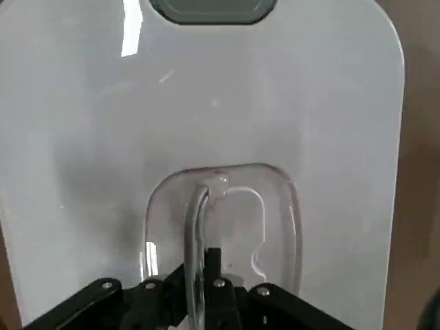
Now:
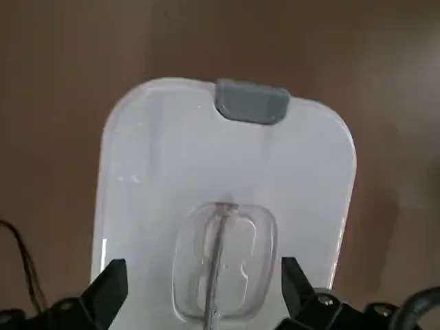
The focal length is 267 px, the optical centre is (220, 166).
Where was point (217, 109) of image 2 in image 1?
[159, 10]
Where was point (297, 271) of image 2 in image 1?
on the gripper
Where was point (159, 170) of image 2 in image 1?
[83, 131]
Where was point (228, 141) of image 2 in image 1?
[189, 63]
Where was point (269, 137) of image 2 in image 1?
[255, 46]
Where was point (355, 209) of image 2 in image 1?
hidden
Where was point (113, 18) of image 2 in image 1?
out of view
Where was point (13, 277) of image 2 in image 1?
out of view
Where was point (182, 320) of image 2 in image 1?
out of view
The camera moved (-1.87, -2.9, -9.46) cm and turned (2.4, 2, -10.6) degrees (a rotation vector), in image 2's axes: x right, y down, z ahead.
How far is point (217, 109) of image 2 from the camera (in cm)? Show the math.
In image 1: (159, 10)
Lens distortion: small
Without the rotation = (159, 10) rotated by (-2.4, -2, 10.6) degrees = (179, 14)
Shift in y = 14 - 109 = -95 px
Pixels from centre = 14 - 166 = -152 px
Depth = (focal length · move down - pixels from centre · move ahead) / shift = (267 · (-2.9) - (-152) · (-9.46)) / (-95) = (-774.3 - 1437.92) / (-95) = -2212.22 / (-95) = 23.3 cm
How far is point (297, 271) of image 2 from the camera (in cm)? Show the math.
In image 1: it moves with the camera, so can't triangulate
Estimated depth ≈ 12.1 cm
